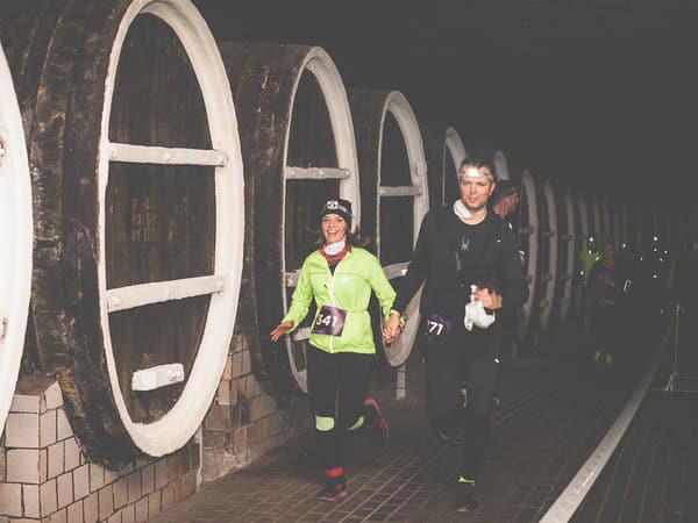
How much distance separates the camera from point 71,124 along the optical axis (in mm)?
4297

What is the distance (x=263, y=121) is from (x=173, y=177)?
108 centimetres

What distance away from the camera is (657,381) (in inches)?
463

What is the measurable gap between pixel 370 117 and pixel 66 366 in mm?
3731

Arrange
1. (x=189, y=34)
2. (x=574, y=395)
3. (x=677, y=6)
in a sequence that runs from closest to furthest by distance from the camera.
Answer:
(x=189, y=34) < (x=574, y=395) < (x=677, y=6)

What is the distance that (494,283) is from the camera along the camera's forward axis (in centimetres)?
645

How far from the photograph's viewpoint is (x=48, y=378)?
15.1ft

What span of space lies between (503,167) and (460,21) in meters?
1.54

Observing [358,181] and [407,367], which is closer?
[358,181]

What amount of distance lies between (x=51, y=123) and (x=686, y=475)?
4326 mm

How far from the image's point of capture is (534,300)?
44.3ft

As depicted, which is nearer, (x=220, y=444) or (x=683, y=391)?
(x=220, y=444)

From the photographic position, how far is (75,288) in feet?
14.2

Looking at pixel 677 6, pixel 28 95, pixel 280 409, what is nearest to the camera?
pixel 28 95

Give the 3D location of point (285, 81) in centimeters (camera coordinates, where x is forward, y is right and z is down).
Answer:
(623, -33, -93)

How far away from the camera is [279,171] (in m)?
6.11

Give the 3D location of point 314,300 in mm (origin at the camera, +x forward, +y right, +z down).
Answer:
(6901, -197, 224)

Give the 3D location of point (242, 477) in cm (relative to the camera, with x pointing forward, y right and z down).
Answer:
(667, -59, 120)

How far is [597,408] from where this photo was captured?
962 cm

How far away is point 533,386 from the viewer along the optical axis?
1117cm

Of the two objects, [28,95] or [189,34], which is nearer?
[28,95]

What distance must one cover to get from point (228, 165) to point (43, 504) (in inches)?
69.8

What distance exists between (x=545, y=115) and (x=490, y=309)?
10470 millimetres
